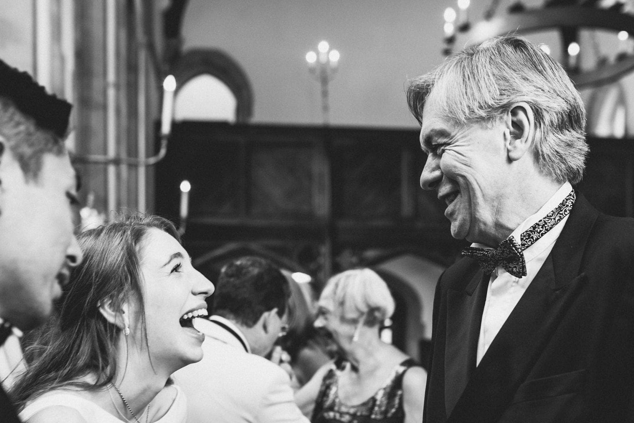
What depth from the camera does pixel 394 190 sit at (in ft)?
44.9

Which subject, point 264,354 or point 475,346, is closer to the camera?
point 475,346

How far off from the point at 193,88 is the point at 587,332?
15474 millimetres

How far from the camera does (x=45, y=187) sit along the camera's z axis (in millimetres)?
1202

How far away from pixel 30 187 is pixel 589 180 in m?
13.9

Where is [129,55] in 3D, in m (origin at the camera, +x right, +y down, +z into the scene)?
(-2.31, -1.92, 10.26)

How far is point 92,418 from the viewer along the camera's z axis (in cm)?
197

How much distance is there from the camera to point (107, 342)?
215 centimetres

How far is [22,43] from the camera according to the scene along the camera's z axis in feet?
15.3

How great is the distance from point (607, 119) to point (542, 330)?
15596 mm

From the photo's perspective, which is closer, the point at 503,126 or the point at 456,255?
the point at 503,126

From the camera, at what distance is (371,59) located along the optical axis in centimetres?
1667

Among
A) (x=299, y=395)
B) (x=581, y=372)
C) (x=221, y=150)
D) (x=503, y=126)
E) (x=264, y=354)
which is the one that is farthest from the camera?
(x=221, y=150)

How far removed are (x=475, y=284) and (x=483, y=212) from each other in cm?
25

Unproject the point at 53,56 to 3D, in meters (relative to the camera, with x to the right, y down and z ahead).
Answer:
(-1.65, -0.97, 5.21)

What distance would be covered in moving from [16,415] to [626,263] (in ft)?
3.89

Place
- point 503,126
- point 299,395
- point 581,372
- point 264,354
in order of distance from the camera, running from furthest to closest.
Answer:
1. point 299,395
2. point 264,354
3. point 503,126
4. point 581,372

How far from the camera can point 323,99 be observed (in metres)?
14.8

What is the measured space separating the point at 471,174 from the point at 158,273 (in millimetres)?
872

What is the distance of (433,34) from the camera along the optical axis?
55.7 feet

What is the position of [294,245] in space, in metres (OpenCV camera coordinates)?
(-0.36, 0.55, 13.37)

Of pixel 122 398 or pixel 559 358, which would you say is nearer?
pixel 559 358

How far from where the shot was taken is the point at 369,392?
3.73 metres
